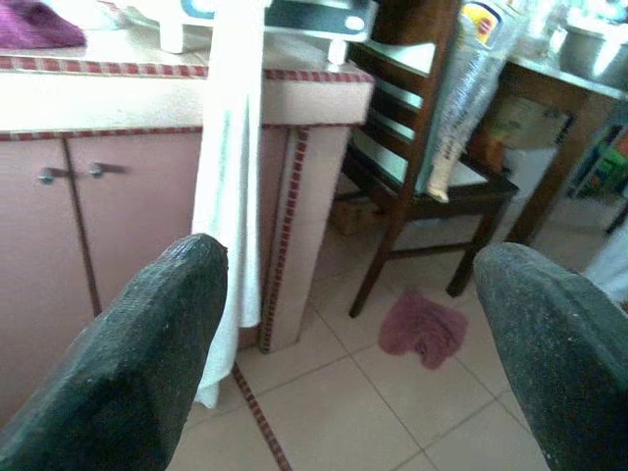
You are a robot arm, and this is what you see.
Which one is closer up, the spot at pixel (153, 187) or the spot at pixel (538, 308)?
The spot at pixel (538, 308) is closer.
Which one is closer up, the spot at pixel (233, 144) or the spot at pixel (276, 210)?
The spot at pixel (233, 144) is closer.
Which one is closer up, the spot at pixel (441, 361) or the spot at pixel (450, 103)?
The spot at pixel (450, 103) is closer.
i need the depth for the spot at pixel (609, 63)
Its depth is about 101.3 cm.
